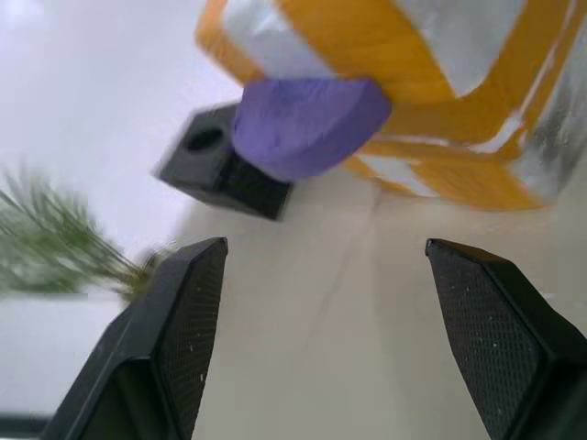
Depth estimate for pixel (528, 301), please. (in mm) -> 67 mm.
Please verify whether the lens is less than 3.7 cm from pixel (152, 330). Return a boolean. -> False
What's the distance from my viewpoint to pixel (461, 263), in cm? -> 9 cm.
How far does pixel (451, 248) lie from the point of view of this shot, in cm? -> 9 cm.
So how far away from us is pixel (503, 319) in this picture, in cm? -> 7 cm.
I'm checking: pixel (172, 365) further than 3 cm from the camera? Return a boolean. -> True
